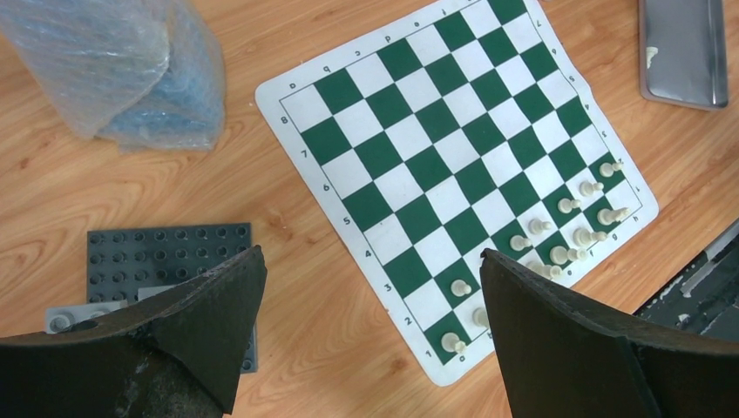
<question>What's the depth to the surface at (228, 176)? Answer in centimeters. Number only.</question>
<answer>33.9</answer>
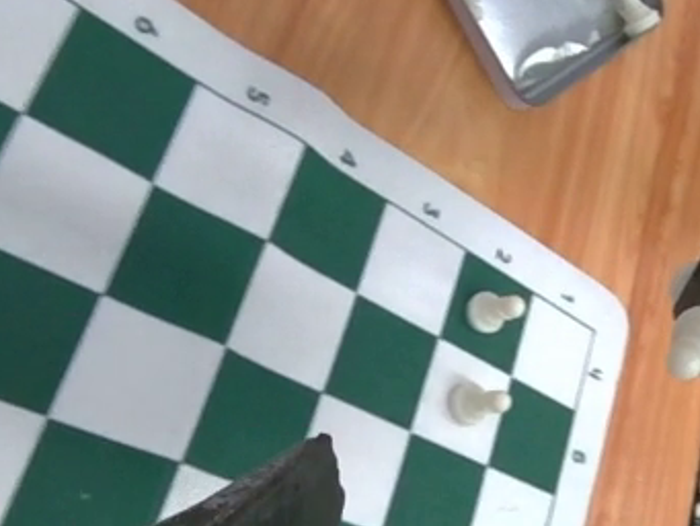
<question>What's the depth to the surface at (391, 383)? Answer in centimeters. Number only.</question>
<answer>31.7</answer>
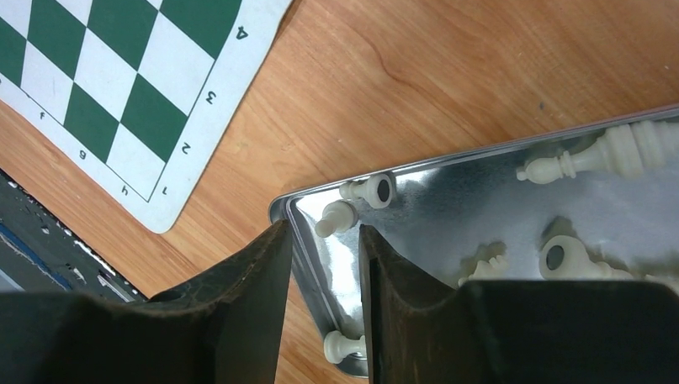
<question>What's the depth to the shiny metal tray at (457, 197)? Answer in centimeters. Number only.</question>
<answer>15.9</answer>
